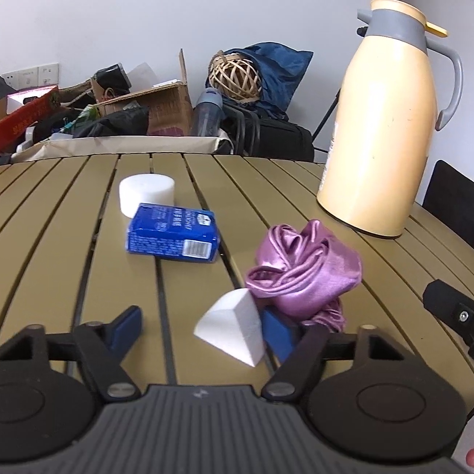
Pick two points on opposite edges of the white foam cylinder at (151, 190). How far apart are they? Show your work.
Actual size ~ 6.0 cm
Endpoints: (120, 200), (174, 184)
Size in the image = sqrt((174 - 120)**2 + (200 - 184)**2) = 56 px
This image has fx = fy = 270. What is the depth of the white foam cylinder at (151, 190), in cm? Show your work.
Distance from the camera = focal length * actual size / size in the image = 270 * 6.0 / 56 = 28.9 cm
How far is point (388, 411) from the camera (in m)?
0.043
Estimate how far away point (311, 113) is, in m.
1.038
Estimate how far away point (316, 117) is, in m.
1.052
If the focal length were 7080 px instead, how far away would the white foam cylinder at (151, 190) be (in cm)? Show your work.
Distance from the camera = focal length * actual size / size in the image = 7080 * 6.0 / 56 = 758.6 cm
